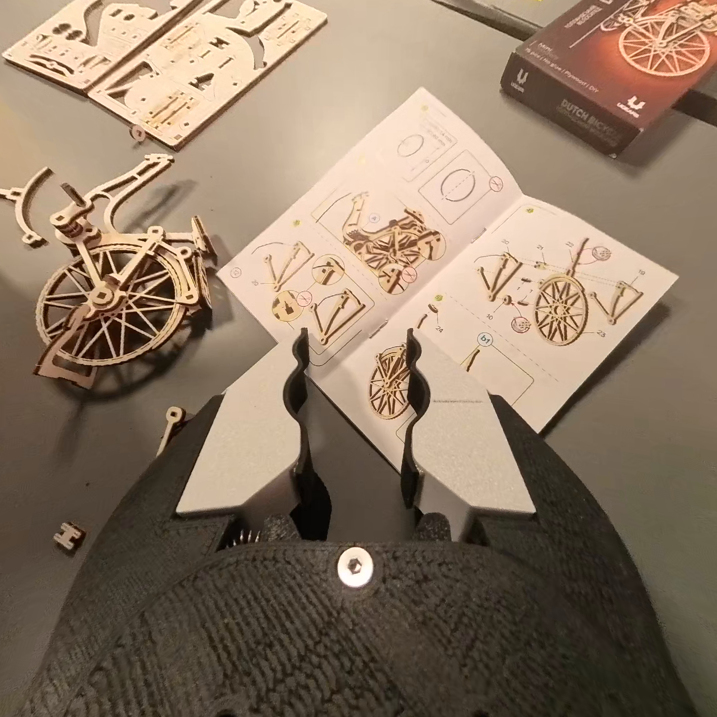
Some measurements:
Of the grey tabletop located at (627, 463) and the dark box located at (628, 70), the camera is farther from the dark box.
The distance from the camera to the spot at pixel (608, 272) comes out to 16 centimeters.
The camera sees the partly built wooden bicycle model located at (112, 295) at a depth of 15 centimeters.
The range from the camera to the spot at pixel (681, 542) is 12 centimeters.
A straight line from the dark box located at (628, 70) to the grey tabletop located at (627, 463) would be 23 centimeters long.
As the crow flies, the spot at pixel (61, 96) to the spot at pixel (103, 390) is 23 centimeters.
